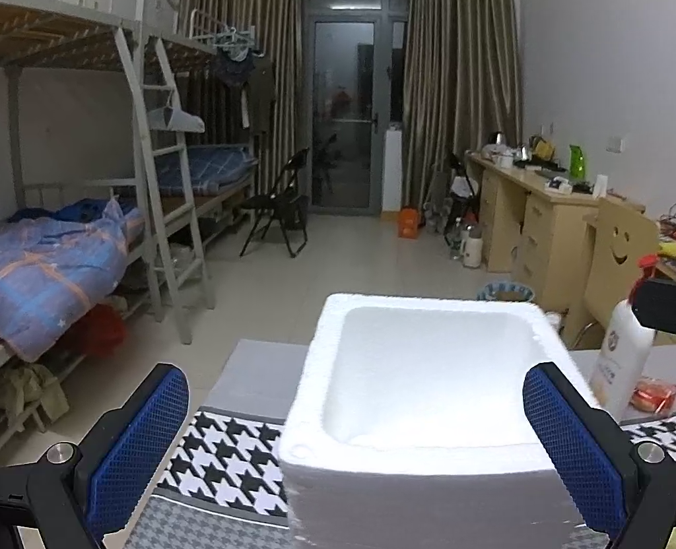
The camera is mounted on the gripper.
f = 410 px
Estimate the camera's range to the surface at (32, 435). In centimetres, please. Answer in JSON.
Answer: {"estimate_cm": 112.7}
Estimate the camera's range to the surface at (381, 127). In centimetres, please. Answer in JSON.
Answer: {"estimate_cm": 365.7}
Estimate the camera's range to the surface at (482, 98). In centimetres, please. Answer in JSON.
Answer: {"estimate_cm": 331.9}
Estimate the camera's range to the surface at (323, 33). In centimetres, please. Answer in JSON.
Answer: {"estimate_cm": 338.6}
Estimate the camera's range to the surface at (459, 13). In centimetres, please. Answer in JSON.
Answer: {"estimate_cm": 302.9}
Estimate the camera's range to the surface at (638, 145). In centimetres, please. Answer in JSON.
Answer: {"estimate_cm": 160.7}
